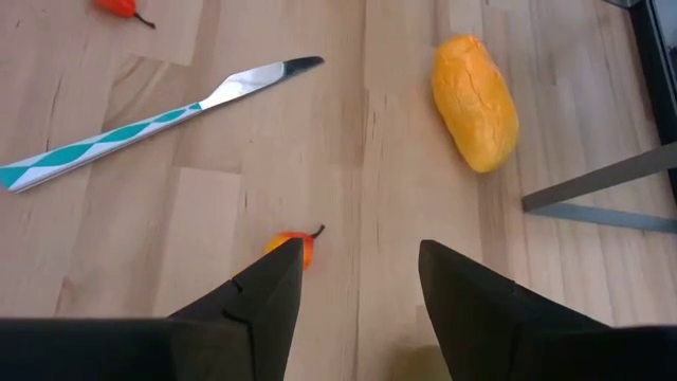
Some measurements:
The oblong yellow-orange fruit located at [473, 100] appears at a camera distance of 27.5 cm.
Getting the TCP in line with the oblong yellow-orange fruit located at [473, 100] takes 10.0 cm to the right and 2.9 cm up.
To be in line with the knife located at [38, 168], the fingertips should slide 18.6 cm to the left.
